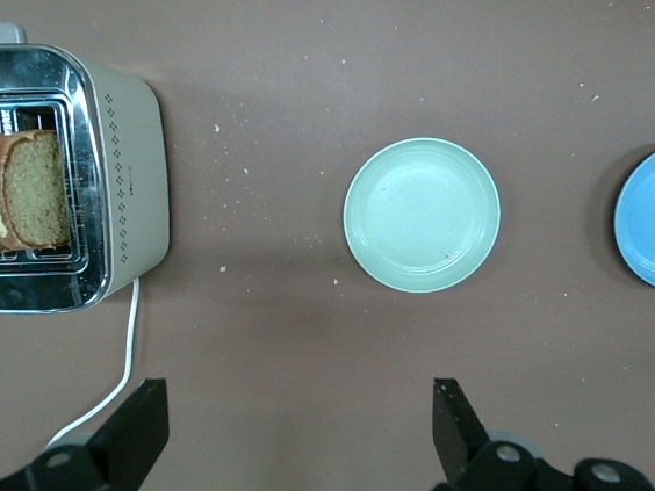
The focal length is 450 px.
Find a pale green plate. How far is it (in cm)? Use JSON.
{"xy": [423, 200], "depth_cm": 58.3}
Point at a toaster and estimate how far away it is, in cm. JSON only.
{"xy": [15, 85], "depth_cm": 39.3}
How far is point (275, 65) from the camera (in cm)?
56.5
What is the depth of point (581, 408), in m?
0.63
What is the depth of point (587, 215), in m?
0.59
